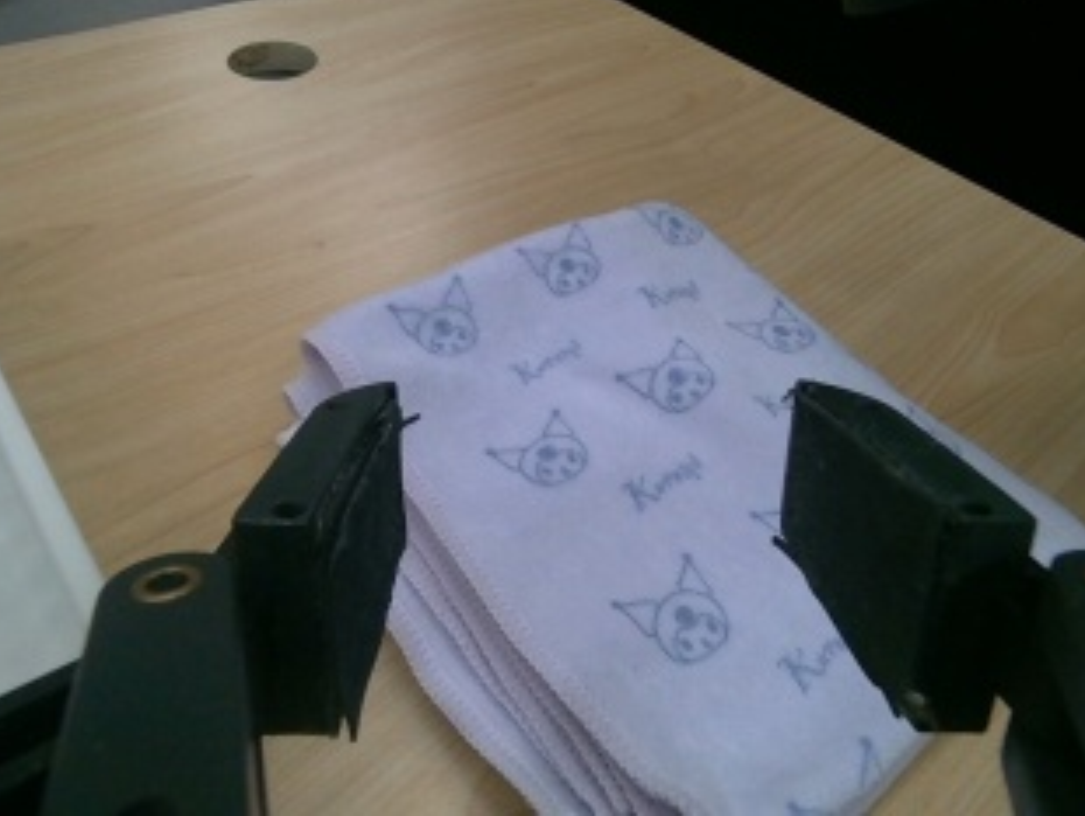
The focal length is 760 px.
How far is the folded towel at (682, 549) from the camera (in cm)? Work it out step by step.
True size ≈ 19.1 cm
Edge pixels: (398, 292), (912, 757)
Size in pixels = √((912 - 398)² + (757 - 292)²) = 693 px
Distance from the camera = focal length × true size / size in pixels = 760 × 19.1 / 693 = 20.9 cm
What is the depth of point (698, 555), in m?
0.205
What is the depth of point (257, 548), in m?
0.068
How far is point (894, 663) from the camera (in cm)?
7.5
